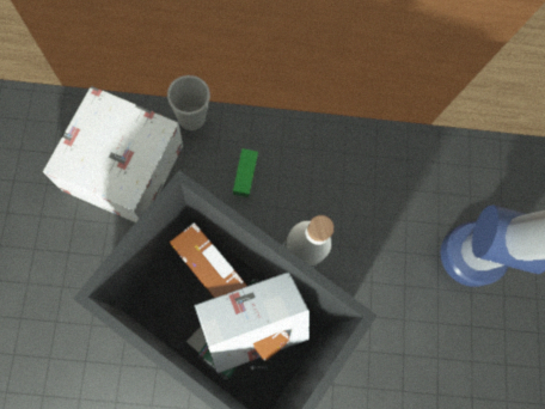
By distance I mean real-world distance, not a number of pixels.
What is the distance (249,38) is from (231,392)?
823 mm

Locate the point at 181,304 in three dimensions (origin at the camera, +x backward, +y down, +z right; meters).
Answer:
(-0.847, 0.157, -0.144)

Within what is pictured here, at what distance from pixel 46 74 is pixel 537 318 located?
1.593 m

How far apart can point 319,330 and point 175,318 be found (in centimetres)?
22.8

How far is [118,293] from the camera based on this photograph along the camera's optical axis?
757mm

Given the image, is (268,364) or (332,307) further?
(268,364)

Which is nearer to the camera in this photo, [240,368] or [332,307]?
[332,307]

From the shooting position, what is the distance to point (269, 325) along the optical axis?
2.158ft

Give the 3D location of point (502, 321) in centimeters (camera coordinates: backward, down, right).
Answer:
(-89.0, 18.8, 37.0)

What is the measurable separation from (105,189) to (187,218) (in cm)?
13.1

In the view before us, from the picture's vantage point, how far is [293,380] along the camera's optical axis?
0.807 meters

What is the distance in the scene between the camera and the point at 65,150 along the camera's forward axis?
797 millimetres

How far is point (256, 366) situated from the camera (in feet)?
2.724

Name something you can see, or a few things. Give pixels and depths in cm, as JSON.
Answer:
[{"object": "box", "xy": [252, 319], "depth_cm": 66.3}, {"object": "bottle", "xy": [311, 239], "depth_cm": 68.0}, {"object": "cup", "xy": [188, 101], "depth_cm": 91.7}]

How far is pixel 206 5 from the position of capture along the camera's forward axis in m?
1.174

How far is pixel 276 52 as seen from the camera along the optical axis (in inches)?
52.59

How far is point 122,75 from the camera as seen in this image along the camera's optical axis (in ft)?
4.960
